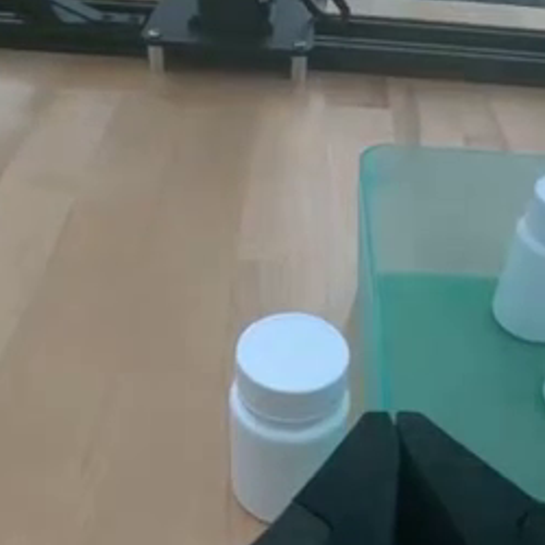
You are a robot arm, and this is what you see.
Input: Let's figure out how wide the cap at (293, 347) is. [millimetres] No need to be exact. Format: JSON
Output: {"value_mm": 34}
